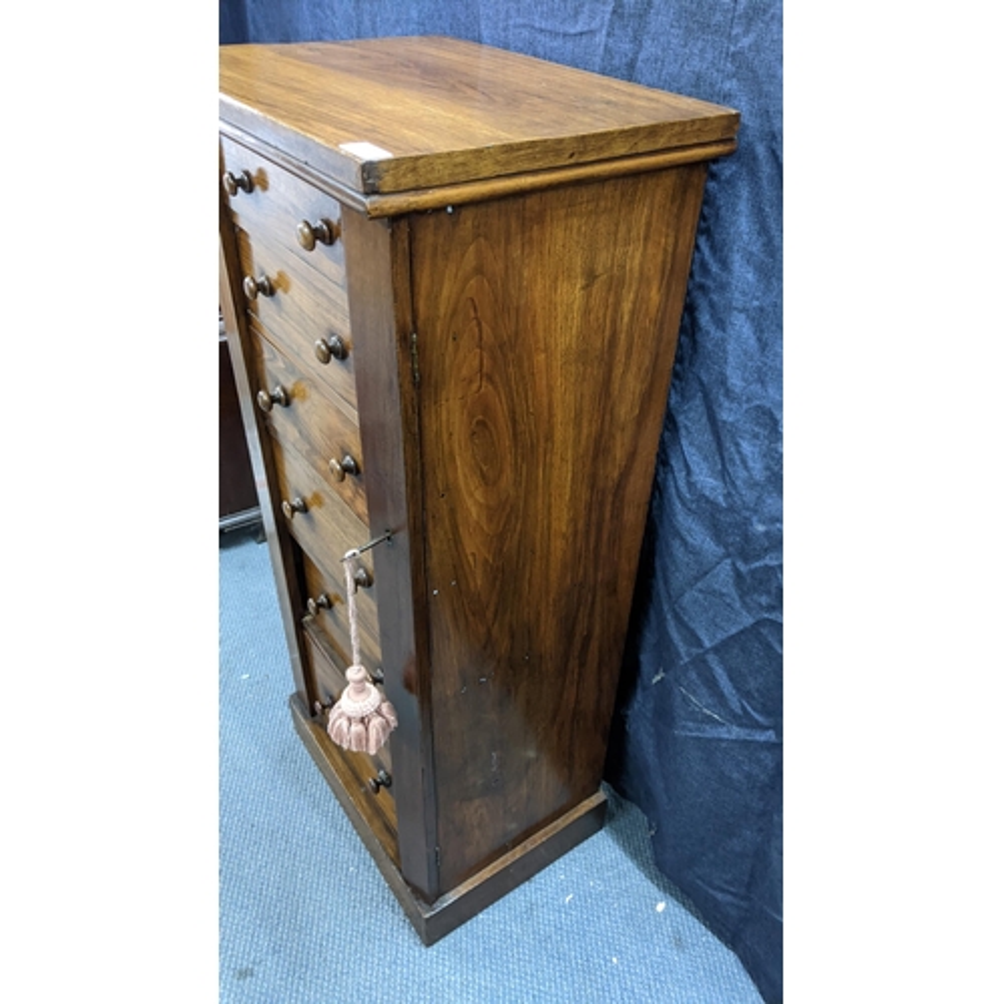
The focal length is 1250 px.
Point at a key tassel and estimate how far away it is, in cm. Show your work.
Pixel: (360, 693)
Edges: (350, 551), (364, 751)
Apparent size = √((364 − 350)² + (751 − 551)²) = 200 px
Actual size ≈ 21.7 cm
Distance = focal length × actual size ÷ apparent size = 1250 × 21.7 ÷ 200 = 135.6 cm
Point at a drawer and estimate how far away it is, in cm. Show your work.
Pixel: (310, 422)
Edges: (249, 338), (368, 521)
Apparent size = √((368 − 249)² + (521 − 338)²) = 218 px
Actual size ≈ 24.7 cm
Distance = focal length × actual size ÷ apparent size = 1250 × 24.7 ÷ 218 = 141.6 cm
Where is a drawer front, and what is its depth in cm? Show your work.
Pixel: (348, 758)
Edges: (308, 633), (396, 830)
Apparent size = √((396 − 308)² + (830 − 633)²) = 216 px
Actual size ≈ 30.0 cm
Distance = focal length × actual size ÷ apparent size = 1250 × 30.0 ÷ 216 = 173.6 cm
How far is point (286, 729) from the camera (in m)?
1.98
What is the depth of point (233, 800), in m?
1.84
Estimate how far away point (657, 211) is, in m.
1.21
